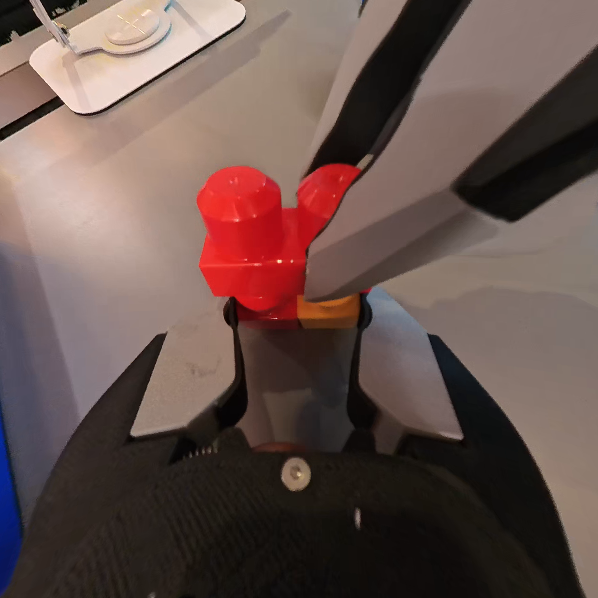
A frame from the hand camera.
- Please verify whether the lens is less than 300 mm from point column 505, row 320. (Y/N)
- Y.
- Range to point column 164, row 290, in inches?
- 7.2 in.
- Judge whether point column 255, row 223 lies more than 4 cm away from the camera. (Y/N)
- Y.
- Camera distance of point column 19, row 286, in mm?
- 194 mm.
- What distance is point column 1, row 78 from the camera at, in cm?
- 29.2 cm.
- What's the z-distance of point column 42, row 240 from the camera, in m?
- 0.207 m.
